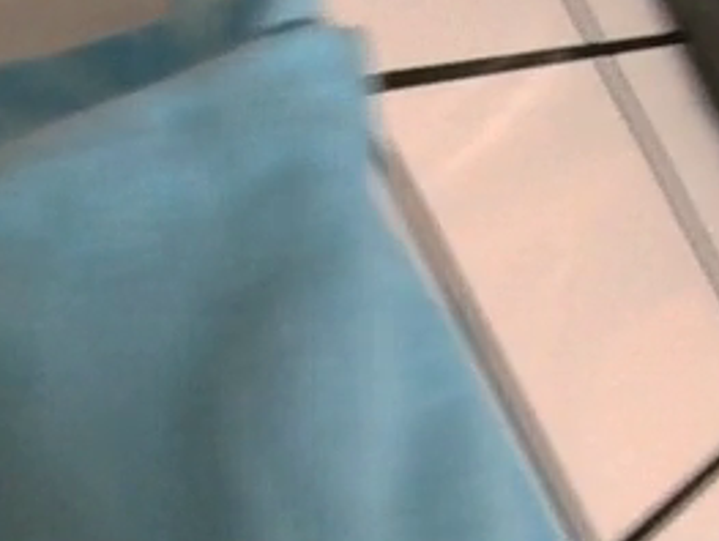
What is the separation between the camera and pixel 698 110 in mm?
303

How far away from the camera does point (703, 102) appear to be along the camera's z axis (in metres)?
0.31

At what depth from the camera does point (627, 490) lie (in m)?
0.21

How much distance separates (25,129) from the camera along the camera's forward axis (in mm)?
148

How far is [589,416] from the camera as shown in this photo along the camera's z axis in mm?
210

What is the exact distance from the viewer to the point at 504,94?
0.24m

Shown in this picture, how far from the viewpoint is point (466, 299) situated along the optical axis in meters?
0.20
